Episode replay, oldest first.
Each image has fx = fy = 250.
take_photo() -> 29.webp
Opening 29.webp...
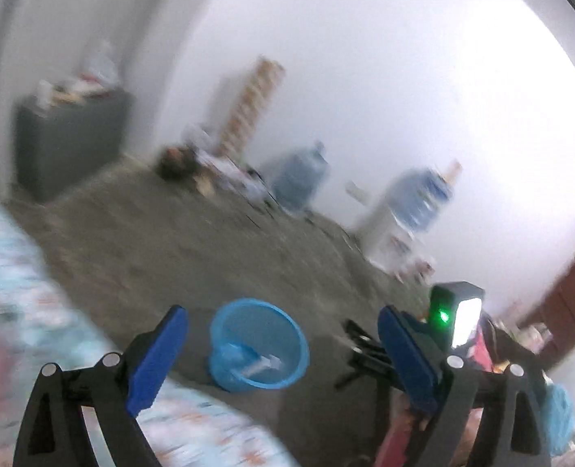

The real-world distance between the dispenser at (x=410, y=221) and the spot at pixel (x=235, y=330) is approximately 1311 millimeters.
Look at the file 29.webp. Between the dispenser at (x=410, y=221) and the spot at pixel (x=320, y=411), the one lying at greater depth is the dispenser at (x=410, y=221).
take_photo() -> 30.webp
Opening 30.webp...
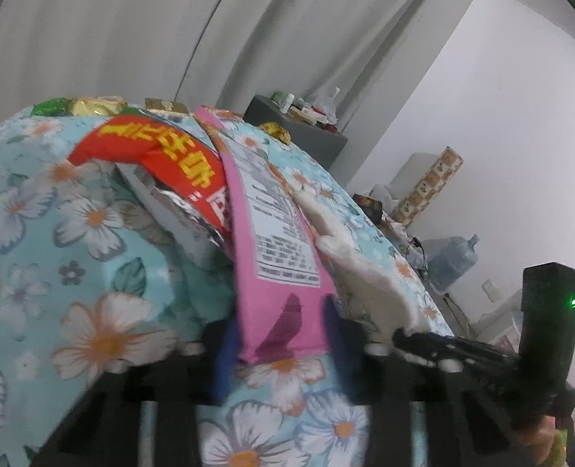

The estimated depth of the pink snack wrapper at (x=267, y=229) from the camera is 128 millimeters.
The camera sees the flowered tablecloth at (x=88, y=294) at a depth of 110 millimeters.
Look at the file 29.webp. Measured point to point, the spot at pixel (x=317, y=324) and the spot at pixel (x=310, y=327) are 45 millimeters apart.
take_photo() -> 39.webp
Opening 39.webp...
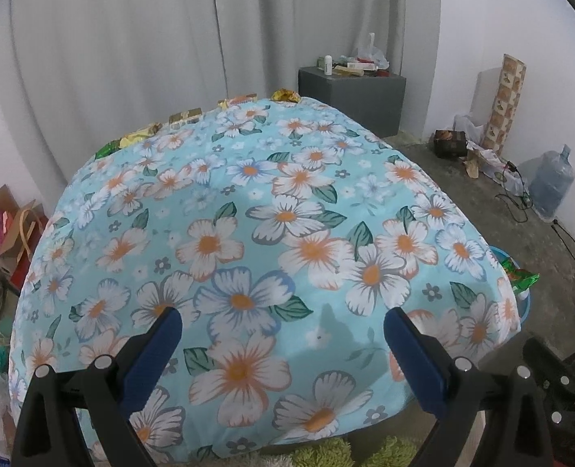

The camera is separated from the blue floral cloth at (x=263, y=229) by 235 millimeters.
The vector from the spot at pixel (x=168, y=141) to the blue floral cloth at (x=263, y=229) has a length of 300 millimeters.
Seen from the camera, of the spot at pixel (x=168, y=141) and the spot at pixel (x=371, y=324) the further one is the spot at pixel (x=168, y=141).
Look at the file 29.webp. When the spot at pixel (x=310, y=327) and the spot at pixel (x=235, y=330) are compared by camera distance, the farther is the spot at pixel (x=310, y=327).
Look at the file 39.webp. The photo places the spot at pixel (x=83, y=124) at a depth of 775 millimeters.
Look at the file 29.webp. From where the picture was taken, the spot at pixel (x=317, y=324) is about 990 millimeters away.
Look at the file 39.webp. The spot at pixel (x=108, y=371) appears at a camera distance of 54 millimeters.
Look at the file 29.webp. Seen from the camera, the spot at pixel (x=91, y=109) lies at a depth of 708 millimeters.
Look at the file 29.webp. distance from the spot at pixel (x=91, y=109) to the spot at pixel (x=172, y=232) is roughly 675 millimeters
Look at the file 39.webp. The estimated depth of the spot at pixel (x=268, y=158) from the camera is 326 millimeters.
